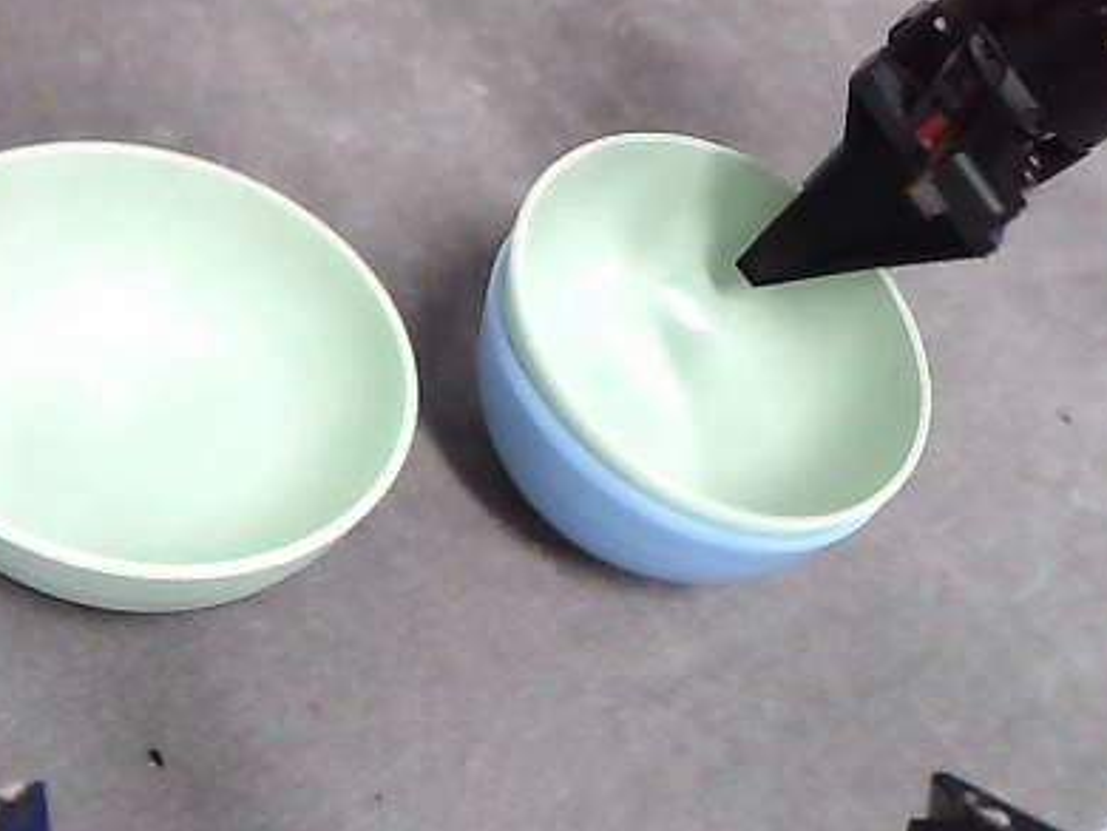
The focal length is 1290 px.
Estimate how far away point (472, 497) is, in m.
0.403
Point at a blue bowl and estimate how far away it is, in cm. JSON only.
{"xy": [631, 531], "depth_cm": 36.0}
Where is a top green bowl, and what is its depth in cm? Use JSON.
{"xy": [764, 406], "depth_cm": 43.4}
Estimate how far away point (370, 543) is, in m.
0.380
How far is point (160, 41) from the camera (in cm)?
46.2
